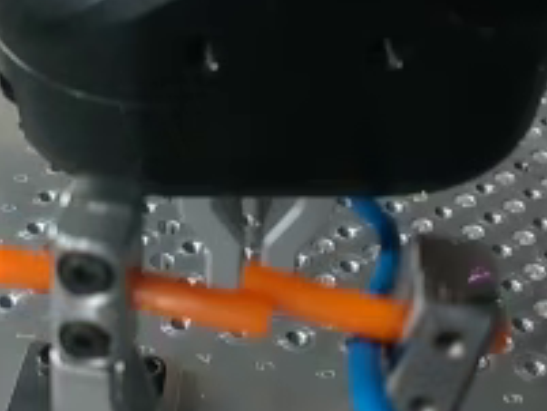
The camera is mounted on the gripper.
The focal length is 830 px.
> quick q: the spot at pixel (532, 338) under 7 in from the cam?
No.
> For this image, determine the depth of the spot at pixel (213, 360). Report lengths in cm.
About 26.9 cm from the camera.
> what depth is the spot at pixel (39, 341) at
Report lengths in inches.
Looks like 10.1 in.
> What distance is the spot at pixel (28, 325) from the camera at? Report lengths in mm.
269 mm.
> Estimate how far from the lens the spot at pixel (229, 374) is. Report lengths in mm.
I'd estimate 266 mm.
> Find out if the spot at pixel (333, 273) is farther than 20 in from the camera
No.
